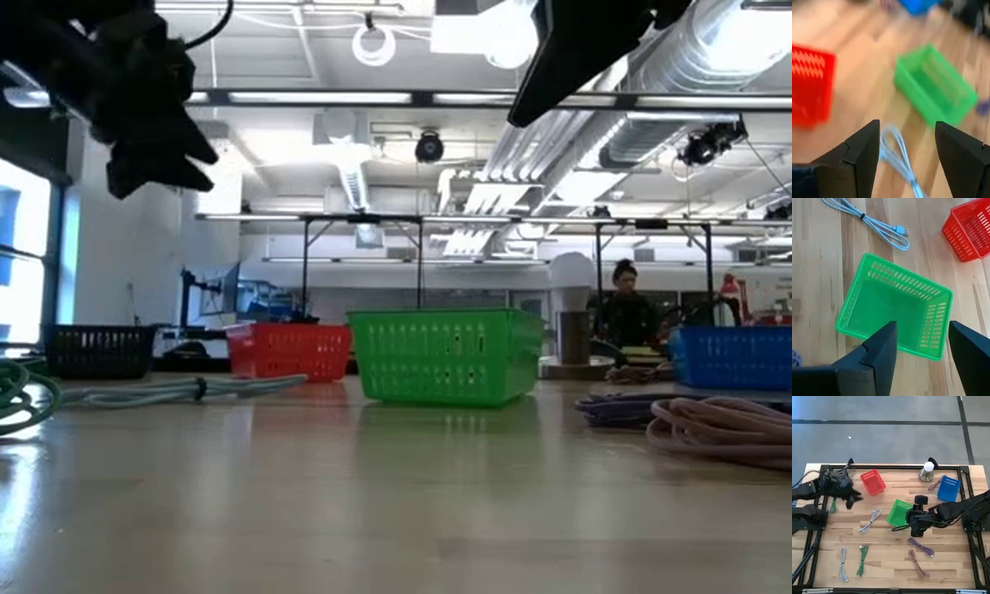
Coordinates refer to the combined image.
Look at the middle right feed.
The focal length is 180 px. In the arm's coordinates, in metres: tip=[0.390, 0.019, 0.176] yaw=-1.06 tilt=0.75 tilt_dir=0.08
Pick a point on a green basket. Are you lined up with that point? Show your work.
Green basket: pixel (893, 305)
Spot straight below the gripper: (872, 343)
Offset right in the picture ≈ 0.033 m
Offset up in the picture ≈ 0.063 m
Picture right, in the arm's axes = (cos(yaw), sin(yaw)) = (cos(-1.06), sin(-1.06)) = (0.489, -0.872)
Picture up, in the arm's axes = (-sin(yaw), cos(yaw)) = (0.872, 0.489)
Move = offset right × picture right + offset up × picture up = 0.033 × (0.489, -0.872) + 0.063 × (0.872, 0.489) = (0.071, 0.002) m
Goal = tip + move = (0.390, 0.019) + (0.071, 0.002) = (0.461, 0.021) m
Distance to move = √(0.071² + 0.002²) = 0.071 m
Lined up (within 0.02 m)? 0.071 ≥ 0.02, so no
